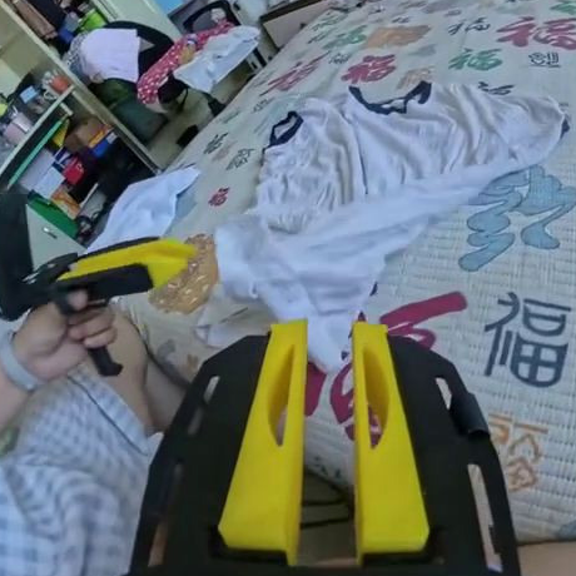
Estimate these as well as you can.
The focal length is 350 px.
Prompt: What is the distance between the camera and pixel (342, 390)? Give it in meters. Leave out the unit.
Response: 0.327

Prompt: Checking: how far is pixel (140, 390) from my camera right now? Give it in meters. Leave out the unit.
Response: 0.508

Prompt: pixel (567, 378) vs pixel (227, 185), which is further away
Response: pixel (227, 185)

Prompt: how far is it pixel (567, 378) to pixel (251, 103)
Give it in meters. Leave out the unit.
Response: 0.961

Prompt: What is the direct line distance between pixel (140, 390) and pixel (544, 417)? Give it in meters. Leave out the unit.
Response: 0.524

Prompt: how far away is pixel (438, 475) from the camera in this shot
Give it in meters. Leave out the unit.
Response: 0.062

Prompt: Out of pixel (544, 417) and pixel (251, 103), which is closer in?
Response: pixel (544, 417)

